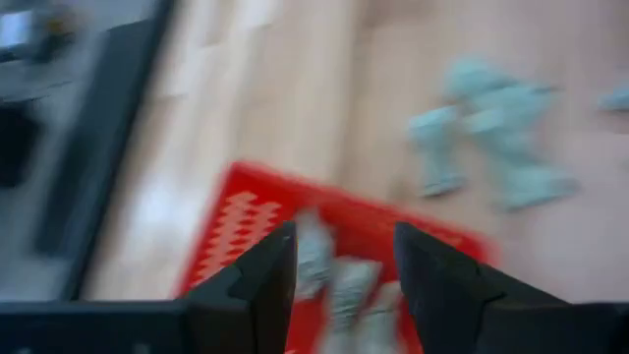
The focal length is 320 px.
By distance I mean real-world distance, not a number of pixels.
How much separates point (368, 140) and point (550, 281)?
13.3cm

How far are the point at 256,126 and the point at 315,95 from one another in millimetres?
58

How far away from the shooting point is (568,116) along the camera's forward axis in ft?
0.590

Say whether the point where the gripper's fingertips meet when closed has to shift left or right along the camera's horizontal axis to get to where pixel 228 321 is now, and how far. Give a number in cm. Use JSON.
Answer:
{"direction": "left", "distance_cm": 2.3}

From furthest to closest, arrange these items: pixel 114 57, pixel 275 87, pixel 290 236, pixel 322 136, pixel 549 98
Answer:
pixel 114 57 → pixel 275 87 → pixel 322 136 → pixel 549 98 → pixel 290 236

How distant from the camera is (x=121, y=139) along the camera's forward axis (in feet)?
1.051

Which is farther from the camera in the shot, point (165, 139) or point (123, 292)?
point (165, 139)

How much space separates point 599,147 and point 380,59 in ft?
0.476

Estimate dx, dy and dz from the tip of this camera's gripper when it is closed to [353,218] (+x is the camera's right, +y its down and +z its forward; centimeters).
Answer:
(1.1, 0.4, 8.1)

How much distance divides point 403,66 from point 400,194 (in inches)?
3.74

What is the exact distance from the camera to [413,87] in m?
0.223

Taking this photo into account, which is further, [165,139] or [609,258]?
[165,139]

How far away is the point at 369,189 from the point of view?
0.708ft

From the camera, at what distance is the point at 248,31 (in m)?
0.306

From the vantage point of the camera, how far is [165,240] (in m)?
0.277

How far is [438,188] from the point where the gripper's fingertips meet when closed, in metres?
0.104

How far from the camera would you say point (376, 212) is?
15.8cm

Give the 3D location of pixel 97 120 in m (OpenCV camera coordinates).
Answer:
(-0.253, -0.068, 0.363)

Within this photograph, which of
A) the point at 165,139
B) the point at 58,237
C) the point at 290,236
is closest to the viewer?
the point at 290,236

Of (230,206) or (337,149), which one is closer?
(230,206)

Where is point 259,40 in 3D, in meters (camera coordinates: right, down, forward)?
(-0.054, -0.130, 0.296)

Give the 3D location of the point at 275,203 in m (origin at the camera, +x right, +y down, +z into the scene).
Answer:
(-0.029, 0.016, 0.226)

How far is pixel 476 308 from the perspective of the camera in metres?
0.061

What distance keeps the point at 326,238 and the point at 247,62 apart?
0.184 meters

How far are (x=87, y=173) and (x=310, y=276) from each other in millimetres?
288

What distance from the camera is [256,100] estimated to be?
278 mm

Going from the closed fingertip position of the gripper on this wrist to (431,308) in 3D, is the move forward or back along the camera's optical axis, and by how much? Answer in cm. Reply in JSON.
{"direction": "back", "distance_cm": 3.1}
